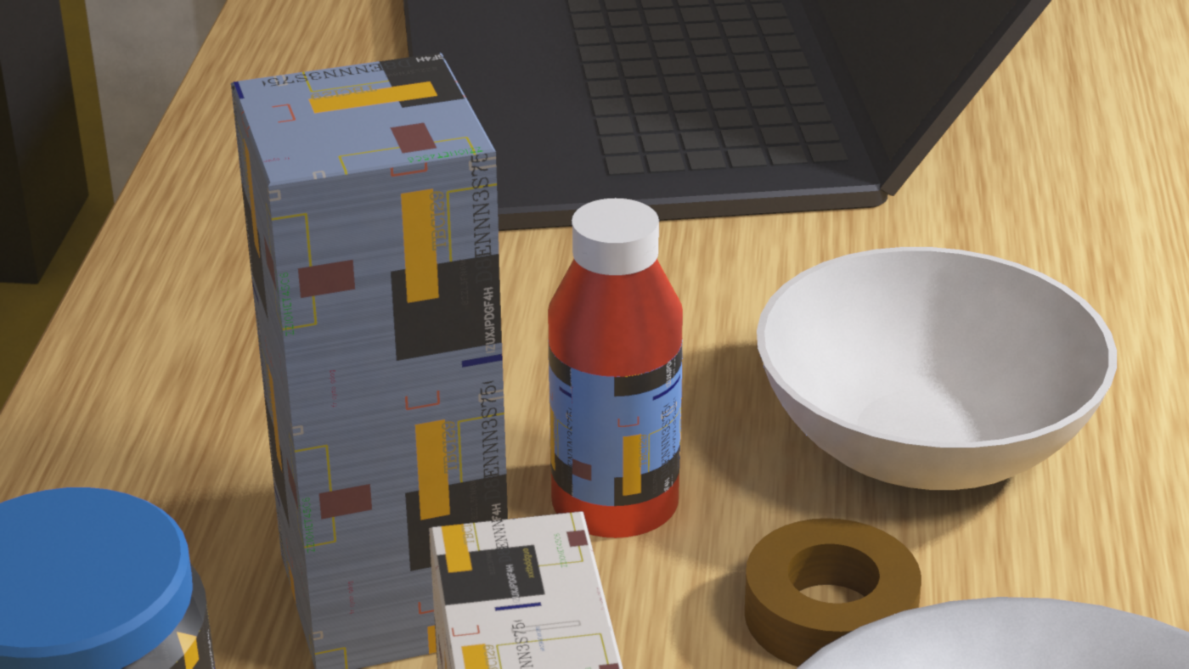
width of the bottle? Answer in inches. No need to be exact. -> 2 inches.
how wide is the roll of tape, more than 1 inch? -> Yes.
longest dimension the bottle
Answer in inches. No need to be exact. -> 5 inches.
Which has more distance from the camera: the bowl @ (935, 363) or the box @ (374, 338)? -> The bowl.
